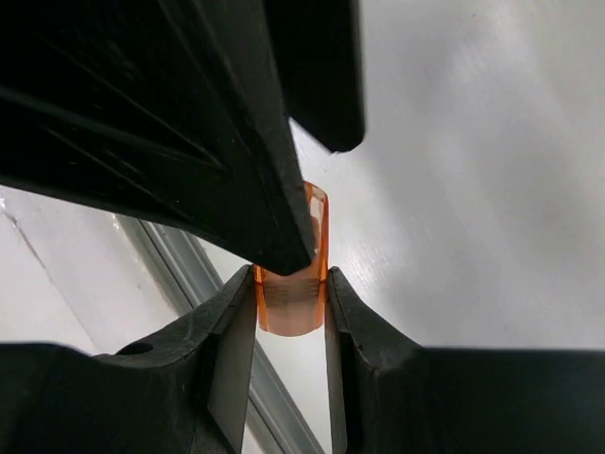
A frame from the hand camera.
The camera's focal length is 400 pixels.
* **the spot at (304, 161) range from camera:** 29 cm
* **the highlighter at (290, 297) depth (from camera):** 14 cm
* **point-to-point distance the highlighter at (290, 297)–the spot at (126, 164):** 8 cm
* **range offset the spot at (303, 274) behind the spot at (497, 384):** 10 cm
